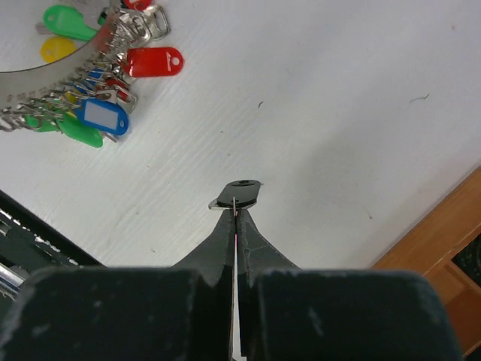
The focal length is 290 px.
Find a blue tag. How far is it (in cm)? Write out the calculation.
Location: (104, 116)
Edge pixels: (98, 129), (106, 101)
Apparent size = √((106 − 98)² + (129 − 101)²) = 29 px
Physical size ≈ 2.2 cm
Distance = focal length × physical size / apparent size = 290 × 2.2 / 29 = 22.0 cm
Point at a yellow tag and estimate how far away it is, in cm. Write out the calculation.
Location: (57, 47)
Edge pixels: (41, 55), (70, 40)
Apparent size = √((70 − 41)² + (55 − 40)²) = 33 px
Physical size ≈ 2.6 cm
Distance = focal length × physical size / apparent size = 290 × 2.6 / 33 = 22.8 cm
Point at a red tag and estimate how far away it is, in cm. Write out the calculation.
Location: (146, 62)
Edge pixels: (127, 62), (183, 62)
Apparent size = 183 − 127 = 56 px
Physical size ≈ 4.6 cm
Distance = focal length × physical size / apparent size = 290 × 4.6 / 56 = 23.8 cm
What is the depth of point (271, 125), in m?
0.251
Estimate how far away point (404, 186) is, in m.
0.266
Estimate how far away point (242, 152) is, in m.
0.256
